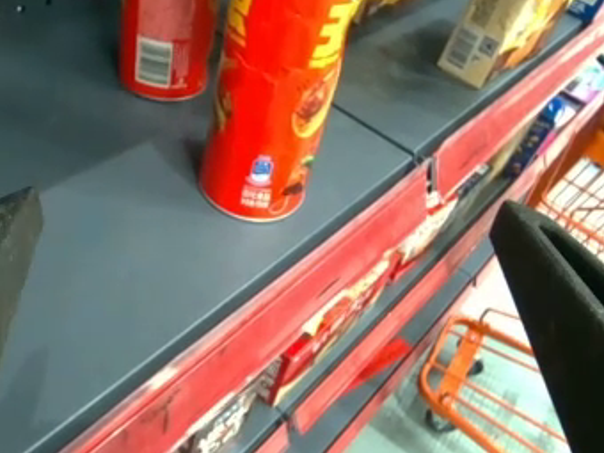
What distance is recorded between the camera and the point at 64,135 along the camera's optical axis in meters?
0.351

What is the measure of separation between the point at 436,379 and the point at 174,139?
1.285m

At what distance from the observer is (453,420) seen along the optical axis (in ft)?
4.365

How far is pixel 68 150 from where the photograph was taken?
0.342m

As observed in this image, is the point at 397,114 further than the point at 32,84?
Yes

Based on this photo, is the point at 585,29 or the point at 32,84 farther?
the point at 585,29

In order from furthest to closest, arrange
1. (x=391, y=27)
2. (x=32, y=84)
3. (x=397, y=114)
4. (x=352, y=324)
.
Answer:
(x=352, y=324), (x=391, y=27), (x=397, y=114), (x=32, y=84)

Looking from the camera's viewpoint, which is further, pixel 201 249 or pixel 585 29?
pixel 585 29

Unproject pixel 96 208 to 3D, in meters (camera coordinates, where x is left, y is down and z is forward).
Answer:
(0.116, -0.010, 0.315)

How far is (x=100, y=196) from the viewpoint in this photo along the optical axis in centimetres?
32.2

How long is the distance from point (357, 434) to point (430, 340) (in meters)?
0.395

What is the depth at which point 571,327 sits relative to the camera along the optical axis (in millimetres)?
104

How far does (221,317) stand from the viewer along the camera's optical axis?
289mm

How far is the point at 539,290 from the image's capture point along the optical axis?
0.377 ft

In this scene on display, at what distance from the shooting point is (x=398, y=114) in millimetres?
479

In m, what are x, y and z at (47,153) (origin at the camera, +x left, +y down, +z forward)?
(0.155, -0.045, 0.336)

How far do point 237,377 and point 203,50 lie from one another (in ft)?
0.736

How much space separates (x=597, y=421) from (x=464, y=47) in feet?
1.582

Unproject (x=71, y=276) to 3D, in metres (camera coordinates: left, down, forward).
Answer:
(0.115, 0.025, 0.277)

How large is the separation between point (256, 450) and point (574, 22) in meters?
0.614

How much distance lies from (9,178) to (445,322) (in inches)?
53.96

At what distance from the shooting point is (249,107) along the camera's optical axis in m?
0.291

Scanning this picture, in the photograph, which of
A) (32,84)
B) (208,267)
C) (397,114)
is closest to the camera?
(208,267)
